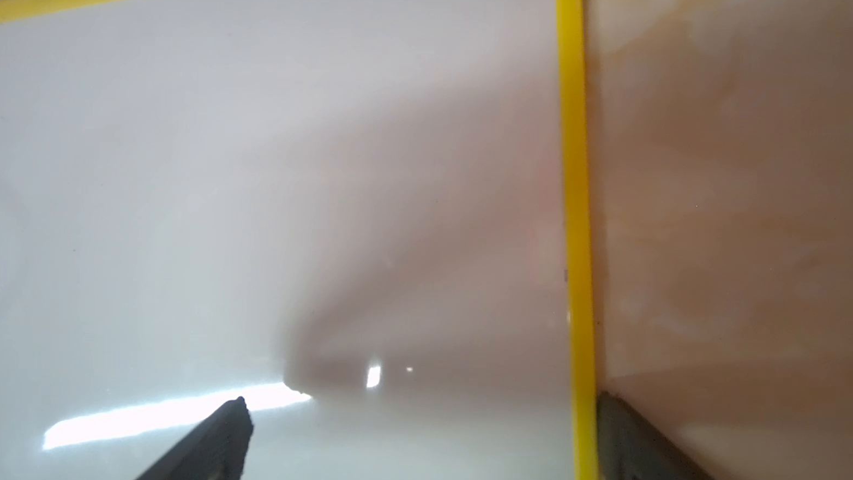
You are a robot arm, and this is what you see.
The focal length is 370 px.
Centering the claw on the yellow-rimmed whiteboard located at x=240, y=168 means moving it 5 cm left and 5 cm up.
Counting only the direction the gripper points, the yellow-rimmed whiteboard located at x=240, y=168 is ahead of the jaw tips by 3 cm.
